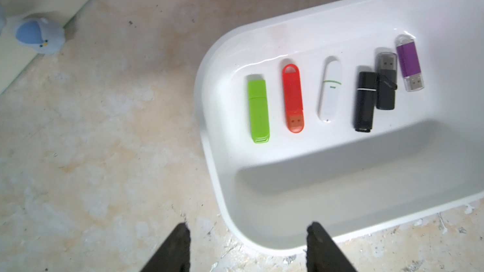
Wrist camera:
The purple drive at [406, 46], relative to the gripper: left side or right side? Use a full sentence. The purple drive at [406, 46] lies to the gripper's right.
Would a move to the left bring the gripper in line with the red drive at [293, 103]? no
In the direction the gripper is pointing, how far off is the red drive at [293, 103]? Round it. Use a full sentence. Projected onto the approach axis, the distance from the fingertips to the red drive at [293, 103] comes to 13 cm.
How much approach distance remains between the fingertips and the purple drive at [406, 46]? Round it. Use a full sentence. Along the gripper's pointing direction, the purple drive at [406, 46] lies ahead of the fingertips by 16 cm.
